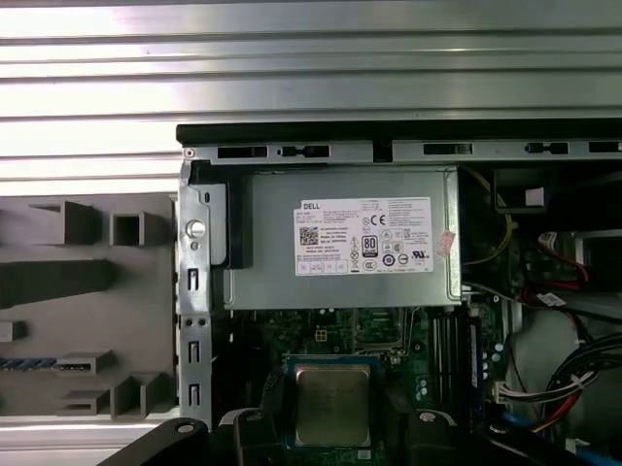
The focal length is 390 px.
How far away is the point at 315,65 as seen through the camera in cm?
38.3

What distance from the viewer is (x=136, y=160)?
0.380m

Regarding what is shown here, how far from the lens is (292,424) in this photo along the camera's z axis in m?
0.150

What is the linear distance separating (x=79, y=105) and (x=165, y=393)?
0.297m

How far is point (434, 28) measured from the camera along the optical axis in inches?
15.14

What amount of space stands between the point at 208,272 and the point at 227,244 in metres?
0.018

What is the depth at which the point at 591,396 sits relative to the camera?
0.373 m

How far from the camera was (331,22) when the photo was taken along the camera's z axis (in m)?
0.385

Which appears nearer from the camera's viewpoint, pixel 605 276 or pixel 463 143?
pixel 463 143

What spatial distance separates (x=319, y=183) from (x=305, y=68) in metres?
0.216

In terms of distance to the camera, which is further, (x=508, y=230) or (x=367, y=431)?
(x=508, y=230)

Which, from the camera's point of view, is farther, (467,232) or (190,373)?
(467,232)

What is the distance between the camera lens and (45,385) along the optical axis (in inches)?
14.32

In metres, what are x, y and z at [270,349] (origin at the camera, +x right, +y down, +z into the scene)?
(-0.036, 0.103, 0.356)

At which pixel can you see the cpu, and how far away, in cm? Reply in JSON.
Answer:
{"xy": [332, 404], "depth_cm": 15.0}

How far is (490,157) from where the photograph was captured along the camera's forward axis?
8.26 inches

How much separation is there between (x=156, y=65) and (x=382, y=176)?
0.955 feet

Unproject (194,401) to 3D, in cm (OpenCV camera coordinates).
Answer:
(-6.0, 8.5, 19.9)
